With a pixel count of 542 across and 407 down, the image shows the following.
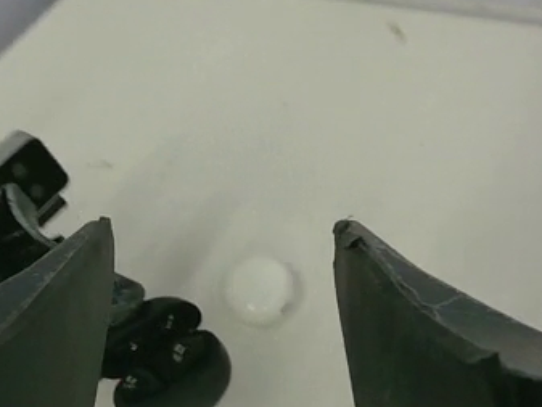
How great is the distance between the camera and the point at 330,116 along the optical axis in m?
0.526

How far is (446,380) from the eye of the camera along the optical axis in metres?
0.077

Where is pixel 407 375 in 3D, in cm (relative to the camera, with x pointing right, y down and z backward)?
(1.9, 2.5, -9.3)

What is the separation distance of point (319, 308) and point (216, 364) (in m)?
0.182

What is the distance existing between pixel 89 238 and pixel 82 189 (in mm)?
446

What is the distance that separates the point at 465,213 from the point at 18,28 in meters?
0.631

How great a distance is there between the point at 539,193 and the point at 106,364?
314 millimetres

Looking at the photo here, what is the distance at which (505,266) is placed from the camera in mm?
409

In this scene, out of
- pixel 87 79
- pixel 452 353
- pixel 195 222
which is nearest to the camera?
pixel 452 353

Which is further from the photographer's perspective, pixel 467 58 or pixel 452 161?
pixel 467 58

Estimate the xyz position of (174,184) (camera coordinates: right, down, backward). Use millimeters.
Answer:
(-82, -17, -525)

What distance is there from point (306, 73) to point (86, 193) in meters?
0.225

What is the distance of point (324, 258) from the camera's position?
0.445m

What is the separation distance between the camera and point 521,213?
428 millimetres

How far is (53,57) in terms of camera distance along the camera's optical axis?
0.695m

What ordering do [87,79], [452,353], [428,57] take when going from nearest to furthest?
[452,353] < [428,57] < [87,79]

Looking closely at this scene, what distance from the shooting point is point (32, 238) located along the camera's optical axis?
0.293 meters

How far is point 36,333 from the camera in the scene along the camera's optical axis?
88 millimetres

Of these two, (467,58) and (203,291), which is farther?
(467,58)

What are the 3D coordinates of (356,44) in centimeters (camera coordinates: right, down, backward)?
(7.8, -14.6, -57.2)

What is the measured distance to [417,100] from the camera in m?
0.511

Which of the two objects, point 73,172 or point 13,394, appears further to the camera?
point 73,172

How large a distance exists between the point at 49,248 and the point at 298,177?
0.248 meters
